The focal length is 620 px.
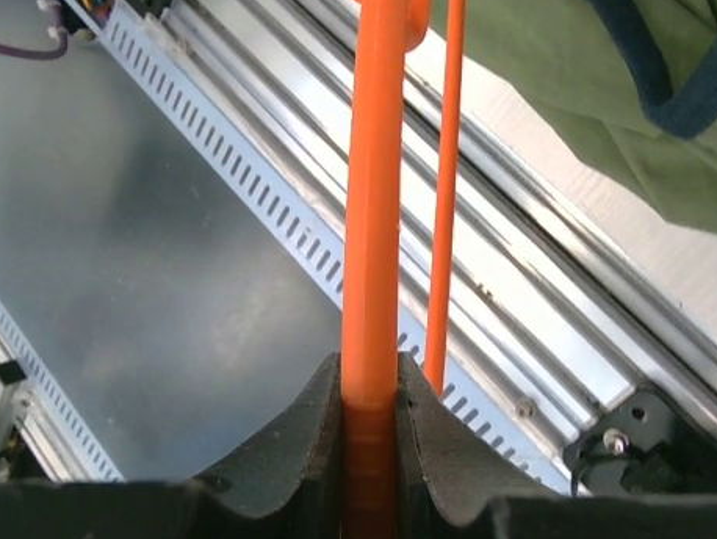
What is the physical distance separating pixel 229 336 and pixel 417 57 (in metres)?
0.262

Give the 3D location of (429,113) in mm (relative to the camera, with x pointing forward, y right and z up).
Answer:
(361, 42, 92)

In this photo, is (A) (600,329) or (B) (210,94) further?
(B) (210,94)

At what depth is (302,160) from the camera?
41.7 cm

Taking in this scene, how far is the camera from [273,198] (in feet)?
1.439

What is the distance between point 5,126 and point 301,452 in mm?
661

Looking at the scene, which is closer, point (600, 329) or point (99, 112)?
point (600, 329)

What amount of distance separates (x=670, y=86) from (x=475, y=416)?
0.225m

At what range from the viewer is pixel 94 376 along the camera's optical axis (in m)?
0.622

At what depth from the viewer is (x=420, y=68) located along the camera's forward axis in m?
0.357

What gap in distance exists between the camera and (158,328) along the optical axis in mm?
545

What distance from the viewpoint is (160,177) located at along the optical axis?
0.504 m

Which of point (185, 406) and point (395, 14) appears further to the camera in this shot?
point (185, 406)

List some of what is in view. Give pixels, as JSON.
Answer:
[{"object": "reddish-orange hanger", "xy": [374, 176]}]

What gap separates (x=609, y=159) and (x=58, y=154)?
1.627ft

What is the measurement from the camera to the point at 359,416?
10.8 centimetres

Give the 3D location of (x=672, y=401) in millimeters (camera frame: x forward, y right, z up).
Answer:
(307, 162, -68)

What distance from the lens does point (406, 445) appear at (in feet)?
0.293
